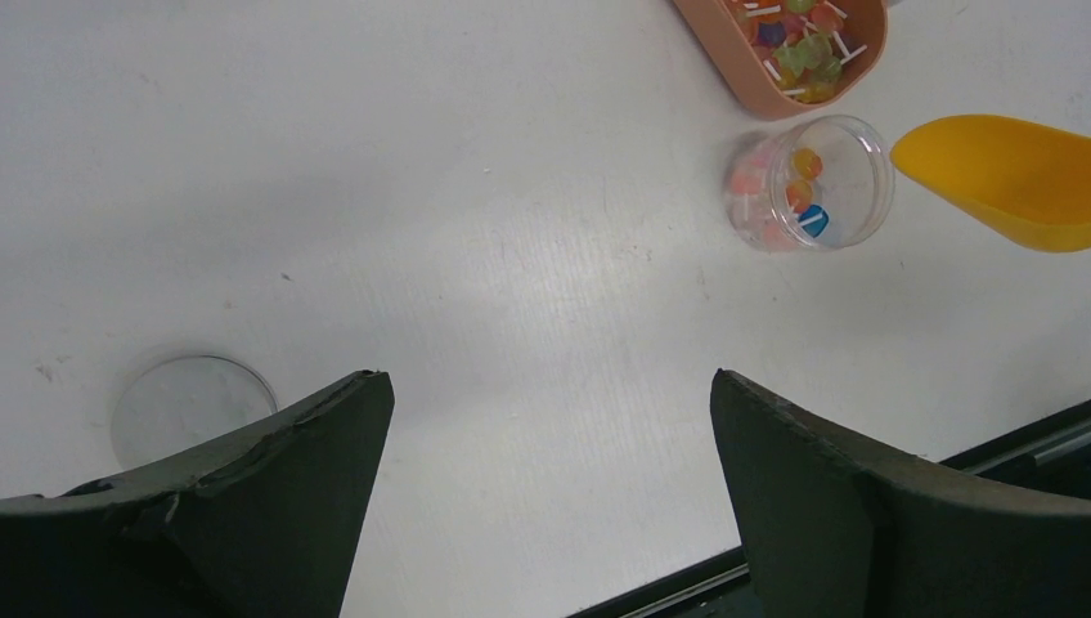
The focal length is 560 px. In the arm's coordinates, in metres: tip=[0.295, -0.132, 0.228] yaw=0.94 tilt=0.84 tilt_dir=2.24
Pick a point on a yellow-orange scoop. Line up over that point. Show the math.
Yellow-orange scoop: pixel (1005, 166)
Spot straight below the gripper: (454, 318)
Offset right in the image ≈ 0.279 m
Offset up in the image ≈ 0.087 m
Image right, in the arm's axes = (cos(yaw), sin(yaw)) = (cos(0.94), sin(0.94)) = (0.590, 0.808)
Image up, in the arm's axes = (-sin(yaw), cos(yaw)) = (-0.808, 0.590)
Move = offset right * image right + offset up * image up = 0.279 * (0.590, 0.808) + 0.087 * (-0.808, 0.590) = (0.094, 0.277) m
Target = tip + move = (0.295, -0.132) + (0.094, 0.277) = (0.389, 0.145) m
Length of the move = sqrt(0.094^2 + 0.277^2) = 0.293 m
Lined up to begin with (within 0.02 m)? 0.293 >= 0.02, so no
